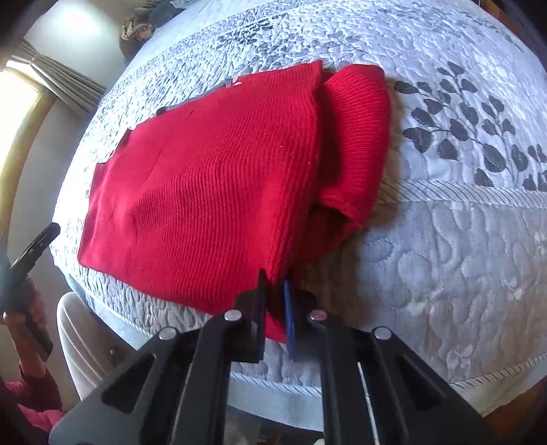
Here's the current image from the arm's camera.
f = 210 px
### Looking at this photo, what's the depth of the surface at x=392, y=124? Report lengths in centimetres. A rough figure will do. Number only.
14

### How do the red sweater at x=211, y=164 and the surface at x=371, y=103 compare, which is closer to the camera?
surface at x=371, y=103

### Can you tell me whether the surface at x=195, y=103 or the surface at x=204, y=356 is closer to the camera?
surface at x=204, y=356

